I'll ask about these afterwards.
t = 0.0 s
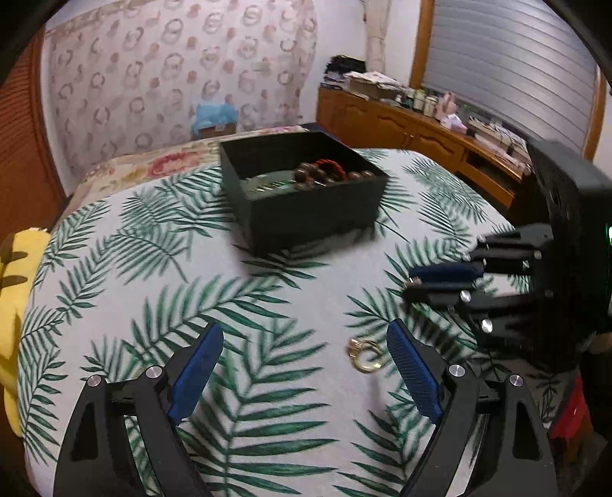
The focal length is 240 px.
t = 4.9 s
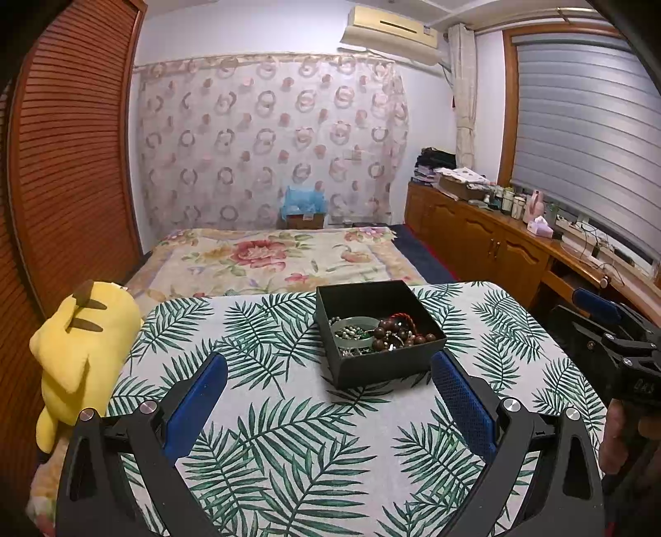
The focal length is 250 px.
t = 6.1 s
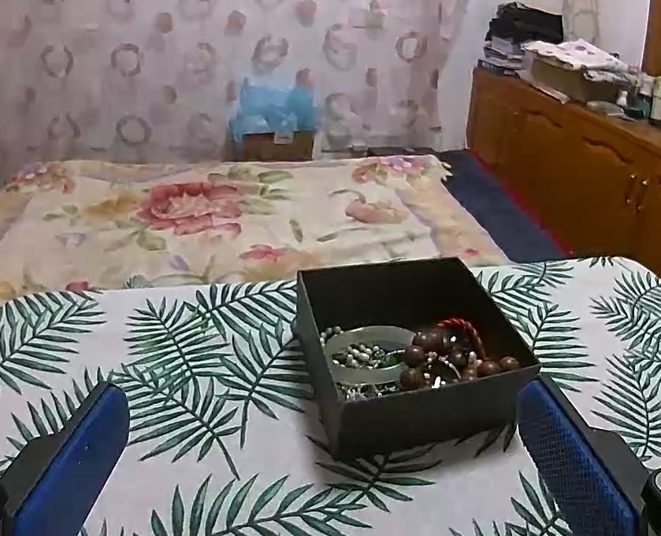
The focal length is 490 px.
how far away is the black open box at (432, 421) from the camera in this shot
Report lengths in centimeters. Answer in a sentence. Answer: Its depth is about 26.9 centimeters.
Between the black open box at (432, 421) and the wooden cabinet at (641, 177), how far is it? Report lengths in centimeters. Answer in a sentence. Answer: It comes to 145.2 centimeters.
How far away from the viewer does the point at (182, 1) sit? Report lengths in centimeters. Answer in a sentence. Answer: I'd estimate 173.2 centimeters.
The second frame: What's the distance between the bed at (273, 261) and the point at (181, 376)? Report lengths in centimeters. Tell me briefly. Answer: Just about 91.0 centimeters.
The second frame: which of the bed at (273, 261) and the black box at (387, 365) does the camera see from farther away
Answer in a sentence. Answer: It's the bed.
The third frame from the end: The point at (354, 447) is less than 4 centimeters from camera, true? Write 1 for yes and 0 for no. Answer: 0
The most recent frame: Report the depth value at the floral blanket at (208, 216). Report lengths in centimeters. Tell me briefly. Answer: Estimated at 115.3 centimeters.
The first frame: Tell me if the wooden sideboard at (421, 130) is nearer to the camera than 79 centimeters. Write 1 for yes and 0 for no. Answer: 0
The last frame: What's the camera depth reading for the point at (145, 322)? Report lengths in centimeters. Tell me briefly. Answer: 36.8 centimeters or so.
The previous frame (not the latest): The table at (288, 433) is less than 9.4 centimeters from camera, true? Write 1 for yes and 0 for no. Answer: 0
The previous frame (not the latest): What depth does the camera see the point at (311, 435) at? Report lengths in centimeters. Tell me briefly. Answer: Close to 21.4 centimeters.
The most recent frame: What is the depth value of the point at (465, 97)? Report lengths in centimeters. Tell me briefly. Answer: Close to 225.4 centimeters.
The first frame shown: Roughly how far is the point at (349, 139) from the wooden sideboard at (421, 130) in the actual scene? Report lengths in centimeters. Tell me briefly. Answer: approx 71.4 centimeters
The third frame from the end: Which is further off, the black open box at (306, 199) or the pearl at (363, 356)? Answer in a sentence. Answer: That's the black open box.
